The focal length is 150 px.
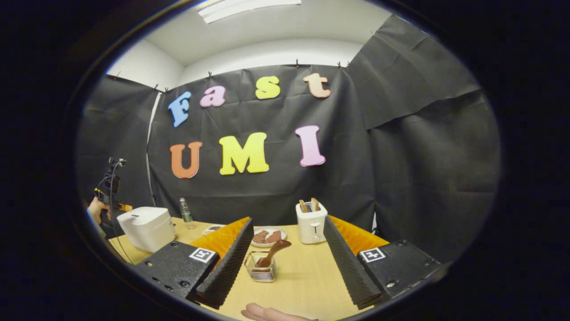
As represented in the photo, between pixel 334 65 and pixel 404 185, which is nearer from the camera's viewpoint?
pixel 404 185

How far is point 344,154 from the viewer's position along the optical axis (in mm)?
884

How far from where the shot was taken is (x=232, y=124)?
0.94 m

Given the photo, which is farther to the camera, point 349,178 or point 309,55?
point 309,55

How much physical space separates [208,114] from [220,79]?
42.1 cm

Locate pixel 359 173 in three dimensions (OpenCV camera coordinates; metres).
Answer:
(0.475, 0.074, 0.854)

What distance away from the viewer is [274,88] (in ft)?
3.21

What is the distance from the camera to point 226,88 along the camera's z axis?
0.97 metres

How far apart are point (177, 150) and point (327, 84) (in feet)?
4.42

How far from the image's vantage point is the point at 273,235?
0.60 m

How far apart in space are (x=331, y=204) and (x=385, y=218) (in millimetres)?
395

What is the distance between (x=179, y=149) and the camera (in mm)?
884

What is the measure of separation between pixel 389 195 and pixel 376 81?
818 millimetres

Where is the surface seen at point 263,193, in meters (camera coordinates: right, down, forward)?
(-0.153, 0.222, 0.889)

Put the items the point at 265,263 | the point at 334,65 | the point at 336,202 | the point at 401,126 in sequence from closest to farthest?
the point at 265,263, the point at 401,126, the point at 336,202, the point at 334,65

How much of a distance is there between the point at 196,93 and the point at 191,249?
4.618 feet

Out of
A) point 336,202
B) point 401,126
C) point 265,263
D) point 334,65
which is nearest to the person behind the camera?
point 265,263

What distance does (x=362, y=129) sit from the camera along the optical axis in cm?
86.9

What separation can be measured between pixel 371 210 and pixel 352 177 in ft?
1.03

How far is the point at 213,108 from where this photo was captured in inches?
37.59

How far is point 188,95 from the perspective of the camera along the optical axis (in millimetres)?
940

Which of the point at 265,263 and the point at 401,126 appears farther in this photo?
the point at 401,126

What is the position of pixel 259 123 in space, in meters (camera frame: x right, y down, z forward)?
(-0.193, -0.320, 0.957)
